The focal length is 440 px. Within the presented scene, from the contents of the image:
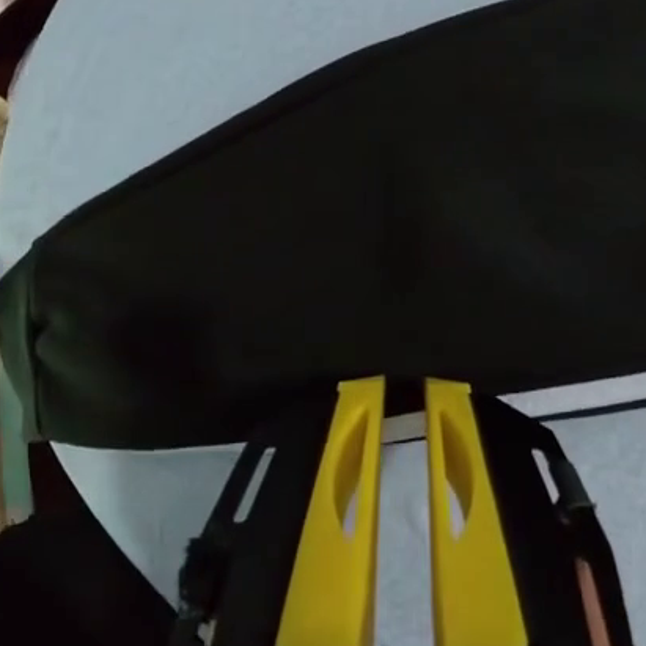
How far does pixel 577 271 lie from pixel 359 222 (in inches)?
3.77

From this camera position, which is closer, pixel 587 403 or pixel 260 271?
pixel 587 403

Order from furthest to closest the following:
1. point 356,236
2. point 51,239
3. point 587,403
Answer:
point 51,239 → point 356,236 → point 587,403

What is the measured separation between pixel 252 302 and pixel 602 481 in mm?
174

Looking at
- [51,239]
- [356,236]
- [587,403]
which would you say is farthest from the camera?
[51,239]

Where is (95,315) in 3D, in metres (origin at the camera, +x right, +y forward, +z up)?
(-0.132, 0.242, 0.008)

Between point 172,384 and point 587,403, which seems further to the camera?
point 172,384

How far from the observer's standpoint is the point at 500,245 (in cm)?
17.0

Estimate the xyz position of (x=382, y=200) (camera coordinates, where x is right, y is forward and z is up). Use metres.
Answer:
(0.025, 0.193, 0.055)

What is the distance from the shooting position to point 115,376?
22.9 centimetres

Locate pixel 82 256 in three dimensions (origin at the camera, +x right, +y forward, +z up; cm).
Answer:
(-14.9, 25.6, 4.4)

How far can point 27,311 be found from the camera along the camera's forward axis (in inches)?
10.37

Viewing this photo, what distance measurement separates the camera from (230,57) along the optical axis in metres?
0.254

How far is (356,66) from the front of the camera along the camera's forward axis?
8.44 inches

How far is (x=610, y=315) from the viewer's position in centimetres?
14.7

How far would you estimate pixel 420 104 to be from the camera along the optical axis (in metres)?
0.196

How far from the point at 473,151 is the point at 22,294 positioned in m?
0.286

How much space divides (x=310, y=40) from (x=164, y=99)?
0.332 feet

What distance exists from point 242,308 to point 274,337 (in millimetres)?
23

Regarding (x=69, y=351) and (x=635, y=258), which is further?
(x=69, y=351)

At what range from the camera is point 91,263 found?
0.827 feet

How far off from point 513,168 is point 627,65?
8.8 cm

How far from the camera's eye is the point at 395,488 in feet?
0.568
